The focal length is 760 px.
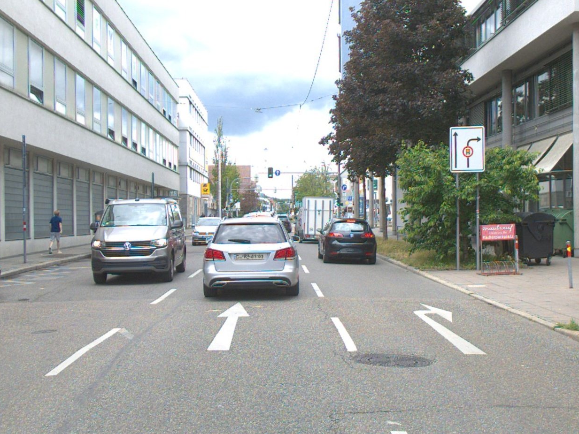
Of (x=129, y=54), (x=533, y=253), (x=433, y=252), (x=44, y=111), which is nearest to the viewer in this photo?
(x=533, y=253)

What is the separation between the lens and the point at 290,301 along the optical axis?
13.6m

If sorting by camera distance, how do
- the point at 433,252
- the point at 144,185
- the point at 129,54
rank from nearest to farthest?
the point at 433,252 < the point at 129,54 < the point at 144,185

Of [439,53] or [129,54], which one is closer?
[439,53]

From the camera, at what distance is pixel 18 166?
29609 millimetres

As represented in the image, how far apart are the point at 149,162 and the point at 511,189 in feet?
125

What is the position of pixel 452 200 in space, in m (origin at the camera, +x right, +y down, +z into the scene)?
(4.35, -0.43, 20.27)

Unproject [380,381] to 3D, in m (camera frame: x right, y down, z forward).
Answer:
(0.85, 1.46, 7.06)

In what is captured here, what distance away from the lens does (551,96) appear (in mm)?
27862

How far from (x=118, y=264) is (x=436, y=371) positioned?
465 inches

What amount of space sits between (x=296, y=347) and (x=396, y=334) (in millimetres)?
1667

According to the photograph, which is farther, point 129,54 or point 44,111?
point 129,54

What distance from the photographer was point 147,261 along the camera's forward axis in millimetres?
17985

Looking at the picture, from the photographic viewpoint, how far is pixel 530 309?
12578 mm

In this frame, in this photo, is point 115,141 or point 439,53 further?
point 115,141

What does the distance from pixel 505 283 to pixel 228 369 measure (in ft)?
35.4

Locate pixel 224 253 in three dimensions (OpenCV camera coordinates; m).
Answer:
(-1.16, 0.62, 13.57)

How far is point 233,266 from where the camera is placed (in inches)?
534

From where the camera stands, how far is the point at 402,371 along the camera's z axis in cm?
748

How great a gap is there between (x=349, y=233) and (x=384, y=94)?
7679 millimetres

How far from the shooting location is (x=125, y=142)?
1869 inches

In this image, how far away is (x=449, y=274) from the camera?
19.2 meters

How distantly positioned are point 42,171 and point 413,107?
53.2 ft
